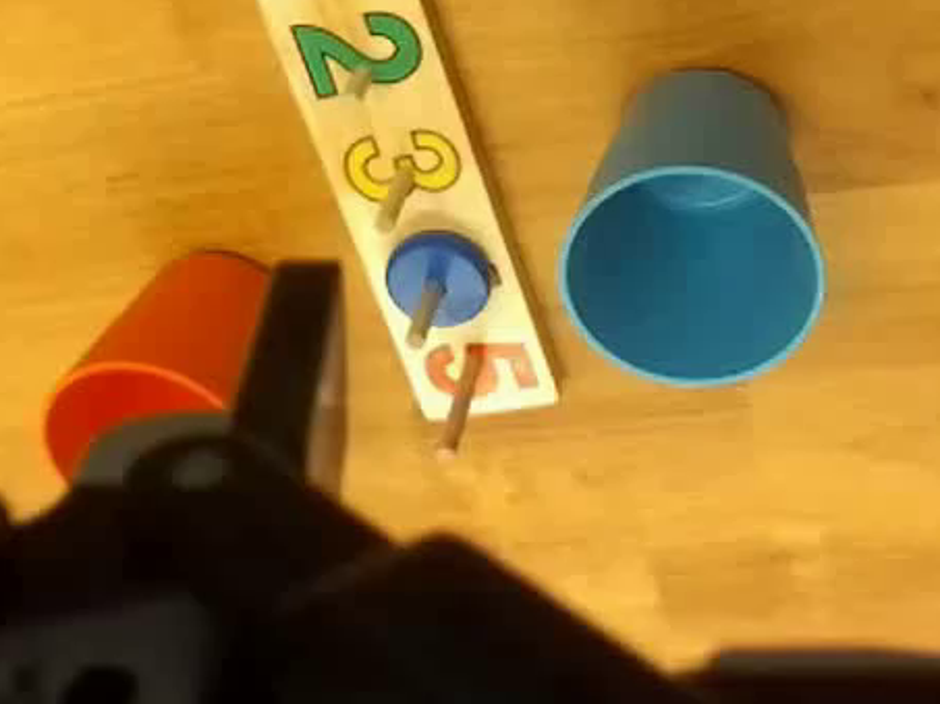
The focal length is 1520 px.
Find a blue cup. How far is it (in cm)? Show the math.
Position in the image: (696, 275)
Edges: (643, 374), (775, 101)
Apparent size = sqrt((775 - 643)^2 + (374 - 101)^2) = 303 px
Real size ≈ 9.5 cm
Depth = focal length * real size / apparent size = 1520 * 9.5 / 303 = 47.7 cm
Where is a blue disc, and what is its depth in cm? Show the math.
Position in the image: (436, 254)
Edges: (389, 258), (488, 296)
Apparent size = sqrt((488 - 389)^2 + (296 - 258)^2) = 106 px
Real size ≈ 3.8 cm
Depth = focal length * real size / apparent size = 1520 * 3.8 / 106 = 54.5 cm
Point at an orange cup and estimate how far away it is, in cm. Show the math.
Position in the image: (160, 368)
Edges: (65, 476), (260, 266)
Apparent size = sqrt((260 - 65)^2 + (476 - 266)^2) = 287 px
Real size ≈ 10.0 cm
Depth = focal length * real size / apparent size = 1520 * 10.0 / 287 = 53.0 cm
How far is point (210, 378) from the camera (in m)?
0.502
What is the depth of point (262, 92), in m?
0.534
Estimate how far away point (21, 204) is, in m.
0.578
